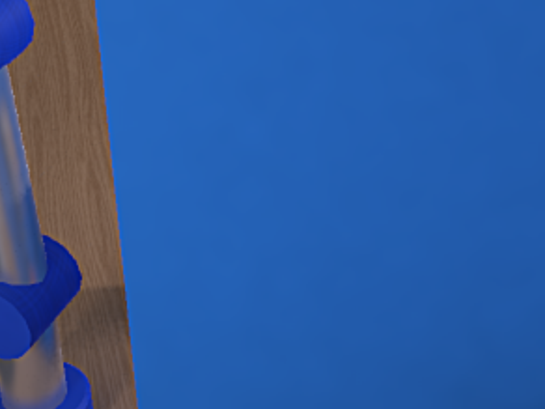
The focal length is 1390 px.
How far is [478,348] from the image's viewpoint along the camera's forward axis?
2.963ft

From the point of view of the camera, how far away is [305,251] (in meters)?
0.858

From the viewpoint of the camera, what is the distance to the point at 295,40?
0.770 m

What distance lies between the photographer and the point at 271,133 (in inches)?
31.78

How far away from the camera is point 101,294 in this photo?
1367mm

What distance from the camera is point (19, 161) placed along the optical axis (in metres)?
1.061

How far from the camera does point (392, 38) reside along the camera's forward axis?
0.767 m

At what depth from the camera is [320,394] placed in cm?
93.0

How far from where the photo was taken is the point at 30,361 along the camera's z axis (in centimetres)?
115.4
